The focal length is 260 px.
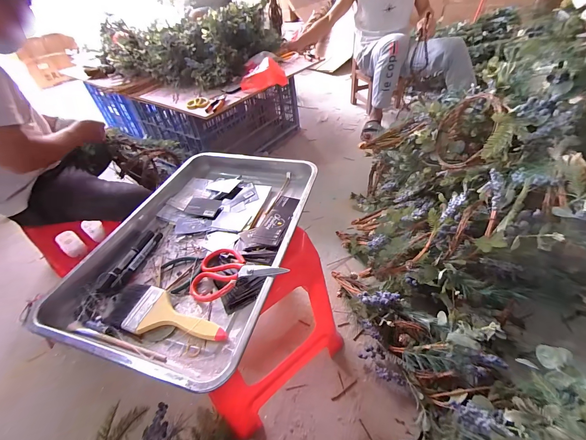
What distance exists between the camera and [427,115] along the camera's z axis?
81.7 cm

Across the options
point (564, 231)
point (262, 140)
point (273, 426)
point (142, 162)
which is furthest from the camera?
point (262, 140)

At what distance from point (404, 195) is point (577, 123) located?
47.7cm

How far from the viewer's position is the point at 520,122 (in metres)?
0.616

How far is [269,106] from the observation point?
161.7 cm

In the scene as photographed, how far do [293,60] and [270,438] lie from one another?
5.686 feet

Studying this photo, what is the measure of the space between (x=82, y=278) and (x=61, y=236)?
787 mm

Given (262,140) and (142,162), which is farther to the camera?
(262,140)

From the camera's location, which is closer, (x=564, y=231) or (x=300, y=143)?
(x=564, y=231)

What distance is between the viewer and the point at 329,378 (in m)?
0.737

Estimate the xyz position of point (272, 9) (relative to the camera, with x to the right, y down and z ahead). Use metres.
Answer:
(-0.145, -1.515, 1.899)

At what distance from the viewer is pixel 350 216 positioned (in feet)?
3.971

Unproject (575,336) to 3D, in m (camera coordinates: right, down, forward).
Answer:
(0.816, 0.337, 0.763)

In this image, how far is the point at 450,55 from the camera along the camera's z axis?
1.490 meters

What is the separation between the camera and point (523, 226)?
0.571m

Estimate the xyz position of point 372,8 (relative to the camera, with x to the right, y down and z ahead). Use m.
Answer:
(0.502, -1.345, 1.675)

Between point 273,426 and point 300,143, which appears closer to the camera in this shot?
point 273,426

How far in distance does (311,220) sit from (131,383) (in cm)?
94.0

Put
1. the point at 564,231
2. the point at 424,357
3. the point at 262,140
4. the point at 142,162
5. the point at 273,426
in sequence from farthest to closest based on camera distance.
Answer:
the point at 262,140
the point at 142,162
the point at 273,426
the point at 424,357
the point at 564,231

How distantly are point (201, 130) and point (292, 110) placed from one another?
755 millimetres

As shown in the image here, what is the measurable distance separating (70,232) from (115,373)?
56.4 cm

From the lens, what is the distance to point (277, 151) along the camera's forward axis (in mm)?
1731

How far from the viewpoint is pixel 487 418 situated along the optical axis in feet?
1.496
